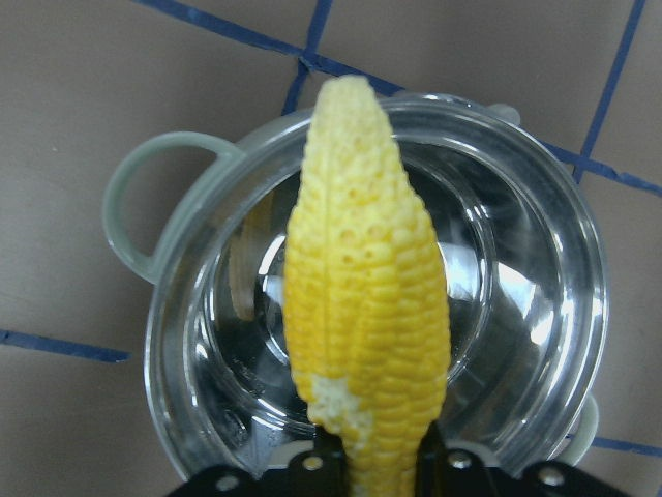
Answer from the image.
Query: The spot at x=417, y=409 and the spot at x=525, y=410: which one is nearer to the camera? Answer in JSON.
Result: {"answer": "spot at x=417, y=409"}
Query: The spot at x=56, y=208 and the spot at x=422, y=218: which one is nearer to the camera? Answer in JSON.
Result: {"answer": "spot at x=422, y=218"}
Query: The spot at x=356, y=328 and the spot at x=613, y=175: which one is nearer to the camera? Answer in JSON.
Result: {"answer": "spot at x=356, y=328"}
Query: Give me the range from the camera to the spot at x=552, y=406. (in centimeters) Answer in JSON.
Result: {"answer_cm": 27.8}
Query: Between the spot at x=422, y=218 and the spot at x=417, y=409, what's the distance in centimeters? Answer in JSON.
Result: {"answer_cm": 5.0}
